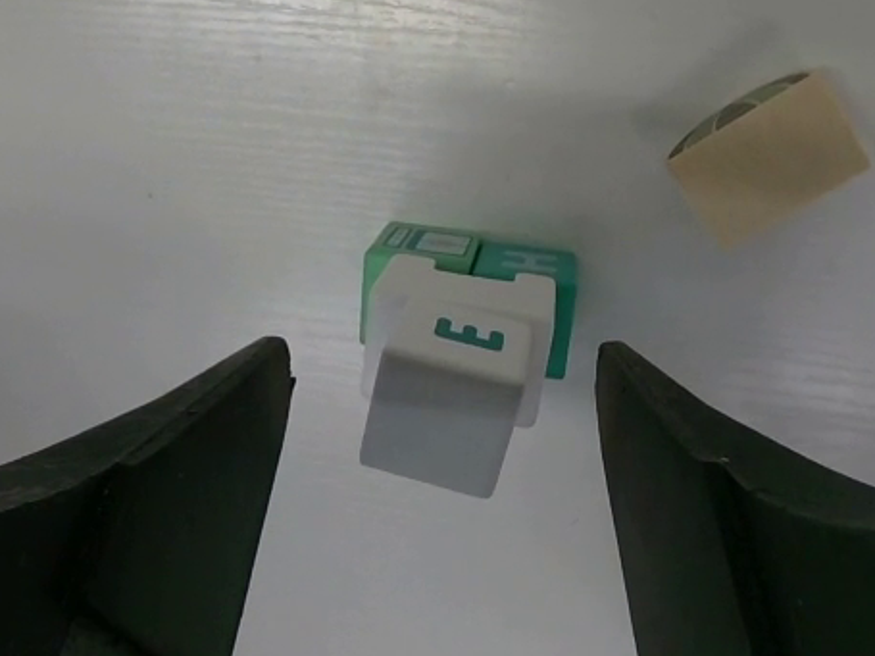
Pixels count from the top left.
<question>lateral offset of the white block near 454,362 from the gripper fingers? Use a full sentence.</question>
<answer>Seen from the wrist camera, the white block near 454,362 is offset from the fingertips by 3 mm right.</answer>
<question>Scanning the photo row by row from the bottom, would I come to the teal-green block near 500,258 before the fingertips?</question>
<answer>No.</answer>
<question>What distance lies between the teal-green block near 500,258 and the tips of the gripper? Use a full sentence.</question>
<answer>Measured from the fingertips, the teal-green block near 500,258 is 75 mm away.</answer>
